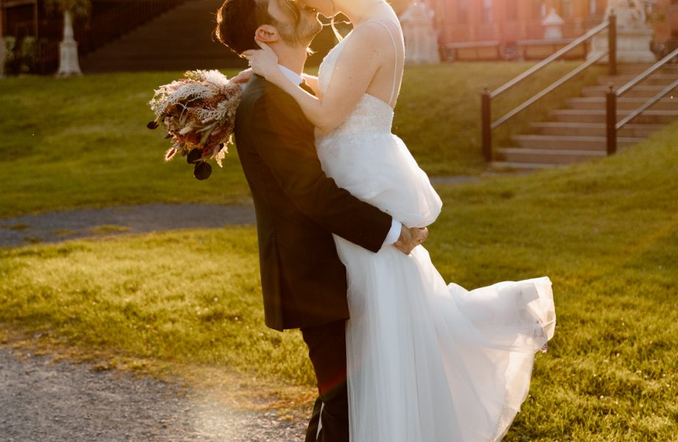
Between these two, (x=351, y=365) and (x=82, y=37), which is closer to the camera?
(x=351, y=365)

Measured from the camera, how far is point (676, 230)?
28.7ft

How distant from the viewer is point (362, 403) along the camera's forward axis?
3145 millimetres

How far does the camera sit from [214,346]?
5957 millimetres

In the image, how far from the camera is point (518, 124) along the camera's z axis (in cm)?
1684

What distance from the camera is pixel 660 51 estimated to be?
79.0 ft

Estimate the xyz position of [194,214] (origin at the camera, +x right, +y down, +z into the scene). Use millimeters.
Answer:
(-2128, -103, 11836)

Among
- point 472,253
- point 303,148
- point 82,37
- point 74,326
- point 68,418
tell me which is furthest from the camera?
point 82,37

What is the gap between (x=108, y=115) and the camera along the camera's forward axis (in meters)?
21.3

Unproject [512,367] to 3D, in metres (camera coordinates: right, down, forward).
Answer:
(0.73, 0.62, 3.38)

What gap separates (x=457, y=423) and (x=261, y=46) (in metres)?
1.68

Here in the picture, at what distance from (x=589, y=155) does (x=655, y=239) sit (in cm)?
653

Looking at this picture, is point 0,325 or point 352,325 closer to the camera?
point 352,325

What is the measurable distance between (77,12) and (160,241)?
75.2 feet

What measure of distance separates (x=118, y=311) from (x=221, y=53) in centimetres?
2449

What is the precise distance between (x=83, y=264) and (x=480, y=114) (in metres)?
11.3

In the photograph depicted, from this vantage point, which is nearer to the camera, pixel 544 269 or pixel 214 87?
pixel 214 87

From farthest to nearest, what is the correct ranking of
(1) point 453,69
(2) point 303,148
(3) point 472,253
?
1. (1) point 453,69
2. (3) point 472,253
3. (2) point 303,148

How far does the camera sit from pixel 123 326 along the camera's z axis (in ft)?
21.1

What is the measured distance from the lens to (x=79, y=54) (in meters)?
31.5

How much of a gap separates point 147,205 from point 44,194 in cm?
208

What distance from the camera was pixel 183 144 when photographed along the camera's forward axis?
3.22 m

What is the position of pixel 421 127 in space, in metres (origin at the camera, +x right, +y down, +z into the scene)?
(1.84, -2.06, 17.83)
